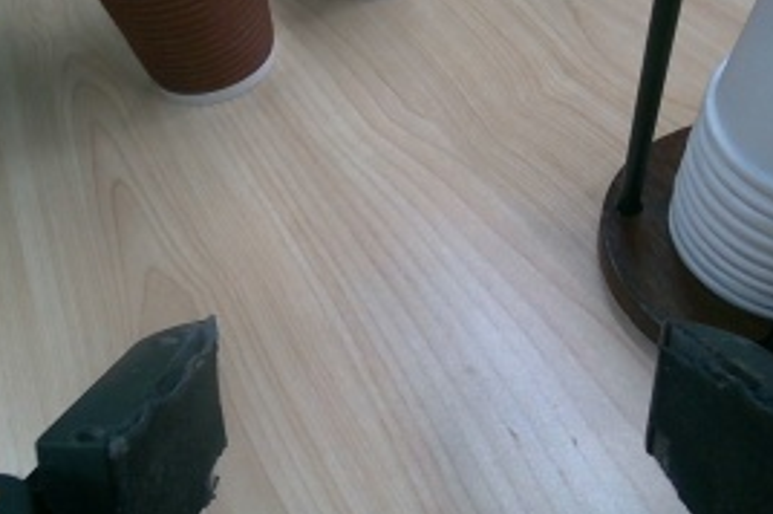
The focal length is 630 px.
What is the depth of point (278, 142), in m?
0.27
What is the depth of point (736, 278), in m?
0.18
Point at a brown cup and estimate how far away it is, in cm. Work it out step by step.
Pixel: (194, 24)
Edges: (128, 40), (272, 40)
Span in pixels = 272 - 128 = 144 px
Real span ≈ 6.4 cm
Distance from the camera = focal length * real span / span in pixels = 630 * 6.4 / 144 = 28.0 cm
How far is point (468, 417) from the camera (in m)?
0.19
